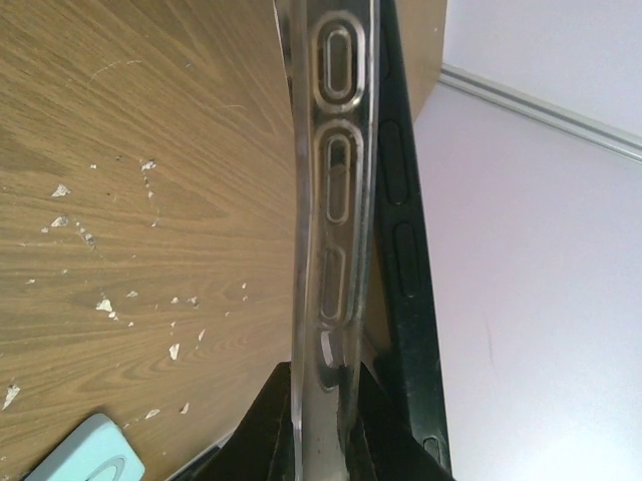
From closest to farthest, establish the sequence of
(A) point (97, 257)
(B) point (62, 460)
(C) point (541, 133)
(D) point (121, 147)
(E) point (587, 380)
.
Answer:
(D) point (121, 147) < (A) point (97, 257) < (B) point (62, 460) < (E) point (587, 380) < (C) point (541, 133)

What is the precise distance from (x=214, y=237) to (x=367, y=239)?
252 millimetres

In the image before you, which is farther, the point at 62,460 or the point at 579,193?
the point at 579,193

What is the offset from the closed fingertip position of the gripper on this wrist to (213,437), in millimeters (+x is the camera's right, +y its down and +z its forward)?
(-153, 241, 463)

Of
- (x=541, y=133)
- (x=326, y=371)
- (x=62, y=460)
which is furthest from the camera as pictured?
(x=541, y=133)

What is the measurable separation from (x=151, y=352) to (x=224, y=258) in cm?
9.0

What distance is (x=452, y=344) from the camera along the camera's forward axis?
2.345ft

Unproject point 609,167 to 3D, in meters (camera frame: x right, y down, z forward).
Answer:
(0.499, -0.133, 0.670)

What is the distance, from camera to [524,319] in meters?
0.69

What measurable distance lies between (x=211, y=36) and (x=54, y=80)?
82mm

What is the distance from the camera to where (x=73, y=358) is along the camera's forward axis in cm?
22.2

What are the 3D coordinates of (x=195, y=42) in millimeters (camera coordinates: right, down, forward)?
(-60, -98, 189)

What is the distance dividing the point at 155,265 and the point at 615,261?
729 mm

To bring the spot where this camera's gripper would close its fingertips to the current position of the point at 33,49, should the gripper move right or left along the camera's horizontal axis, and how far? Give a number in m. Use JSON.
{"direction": "left", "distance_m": 0.097}

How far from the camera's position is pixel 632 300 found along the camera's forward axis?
64.6 cm

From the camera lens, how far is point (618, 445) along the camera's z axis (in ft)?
2.09

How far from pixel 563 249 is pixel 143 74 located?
2.357ft

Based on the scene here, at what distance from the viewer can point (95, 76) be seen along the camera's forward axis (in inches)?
6.06

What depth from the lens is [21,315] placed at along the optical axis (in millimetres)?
177

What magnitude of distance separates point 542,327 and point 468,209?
0.788 ft

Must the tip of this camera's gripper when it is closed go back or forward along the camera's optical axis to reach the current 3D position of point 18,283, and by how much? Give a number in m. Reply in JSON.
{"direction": "forward", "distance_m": 0.073}

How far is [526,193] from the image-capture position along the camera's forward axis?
0.70m

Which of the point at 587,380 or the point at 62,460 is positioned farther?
the point at 587,380

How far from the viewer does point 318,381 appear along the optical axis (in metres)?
0.06

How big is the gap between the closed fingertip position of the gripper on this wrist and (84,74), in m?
0.14

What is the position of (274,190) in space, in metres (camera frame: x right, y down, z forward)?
(-0.039, -0.047, 0.344)

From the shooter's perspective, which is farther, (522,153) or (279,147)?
(522,153)
